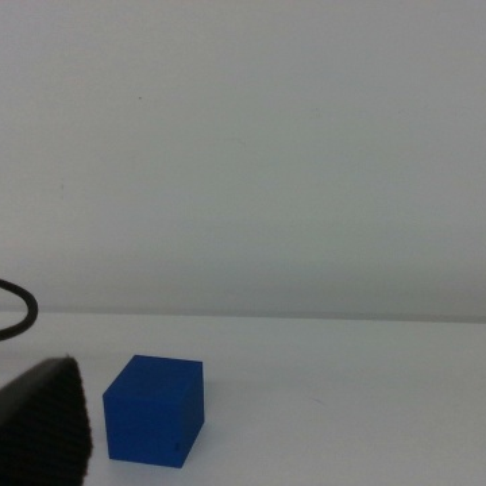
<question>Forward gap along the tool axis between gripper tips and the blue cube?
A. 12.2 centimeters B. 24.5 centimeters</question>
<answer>B</answer>
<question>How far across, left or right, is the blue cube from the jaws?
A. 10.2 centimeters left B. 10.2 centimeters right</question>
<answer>A</answer>
